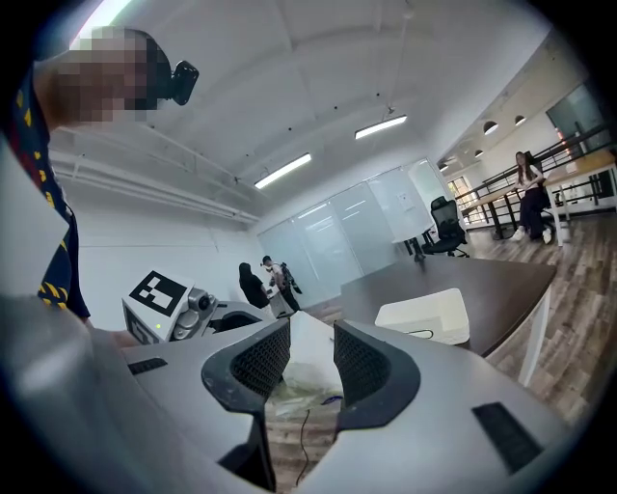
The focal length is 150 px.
1. How far back from the lens is pixel (361, 228), in meters? Digits only.
3.5
2. I'd like the distance from the camera to pixel (334, 164). (Unit: meters) Digits only.
3.6
3. Compare pixel (337, 248) with pixel (196, 305): which one is closer to the camera?
pixel (196, 305)
4. Is pixel (335, 304) less than 1m away from where the picture was taken? (Y/N)
N
5. From the camera's point of view, is pixel (250, 239) or pixel (216, 244) farther away?
pixel (250, 239)
6. Now find how far pixel (216, 244) is from pixel (334, 164). (Unit: meters) Digits only.
3.5
